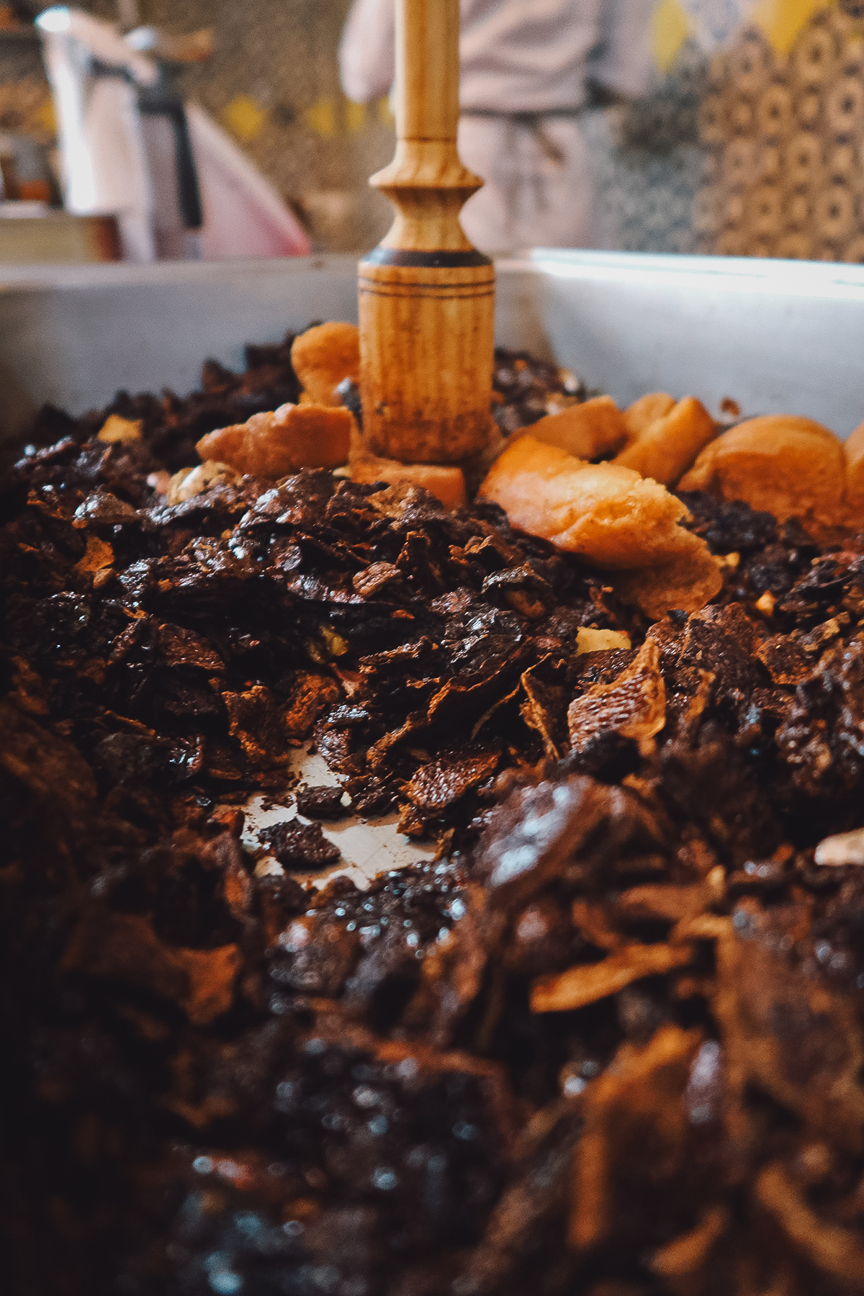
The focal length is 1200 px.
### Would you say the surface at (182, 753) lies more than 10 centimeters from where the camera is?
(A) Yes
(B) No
A

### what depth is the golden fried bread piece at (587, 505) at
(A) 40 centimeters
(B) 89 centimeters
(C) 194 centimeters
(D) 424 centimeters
A

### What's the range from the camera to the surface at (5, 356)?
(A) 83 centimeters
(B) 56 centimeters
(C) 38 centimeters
B

